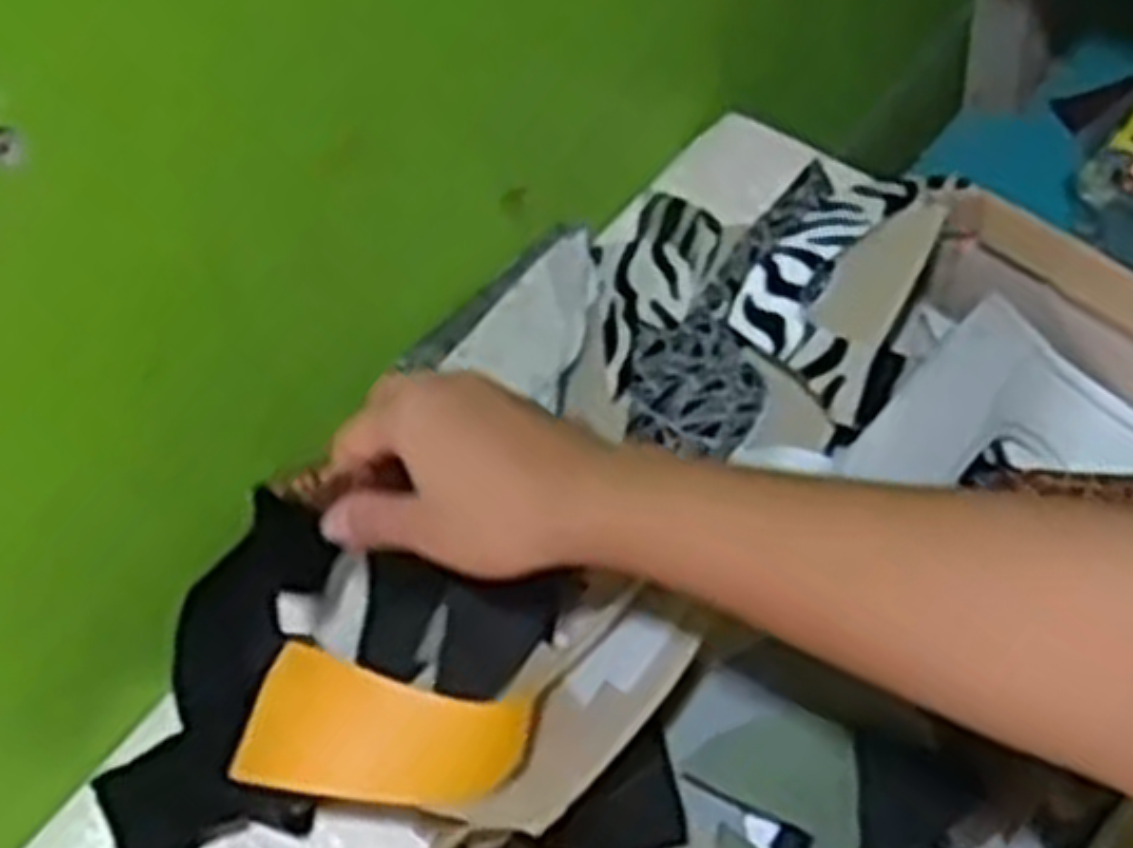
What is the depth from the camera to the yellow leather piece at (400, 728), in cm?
59.0
